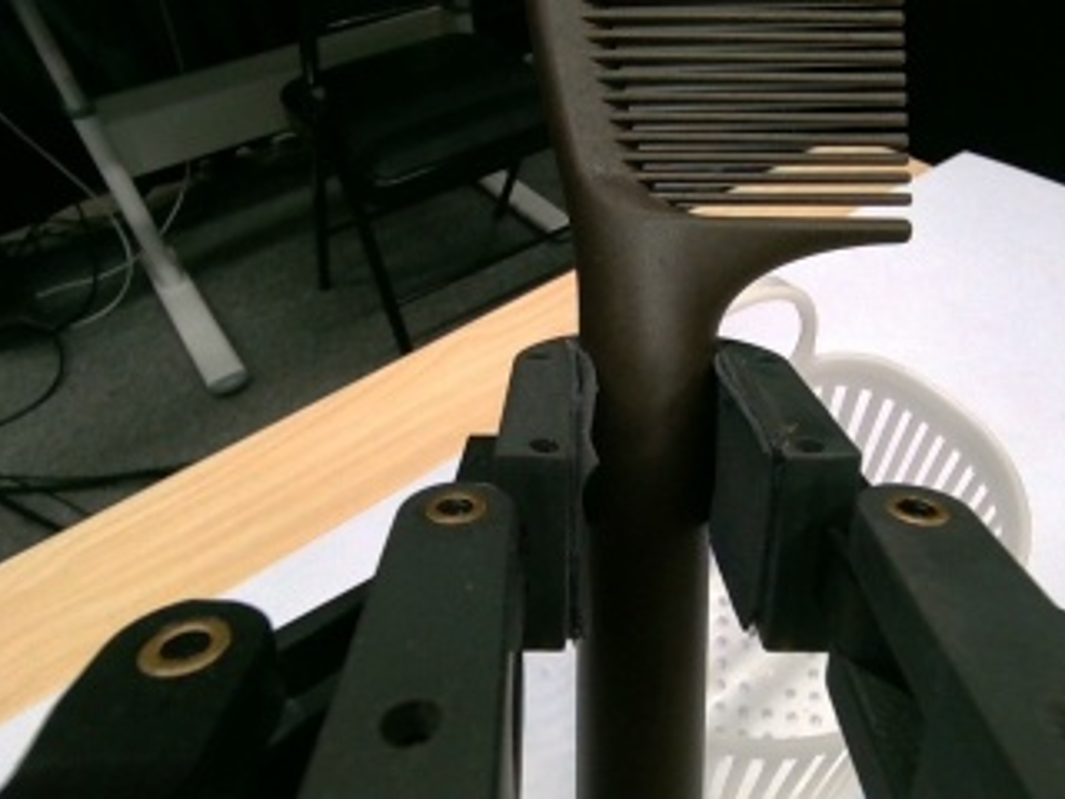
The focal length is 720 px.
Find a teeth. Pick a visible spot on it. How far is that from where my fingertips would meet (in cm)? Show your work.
Where the fingertips would meet: at (661, 441), depth ≈ 11.2 cm
Teeth: at (753, 88), depth ≈ 10.2 cm
Ahead = object depth − fingertip depth = 10.2 − 11.2 = -1.0 cm
Right of the fingertips ≈ 1.2 cm
Down from the fingertips ≈ -5.1 cm
Distance = √(ahead² + right² + down²) = √((-1.0)² + 1.2² + (-5.1)²) = 5.3 cm
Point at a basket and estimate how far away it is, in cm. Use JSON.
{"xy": [773, 757], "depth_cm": 18.9}
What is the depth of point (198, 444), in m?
1.214
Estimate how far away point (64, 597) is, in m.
0.312
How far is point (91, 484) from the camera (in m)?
1.154
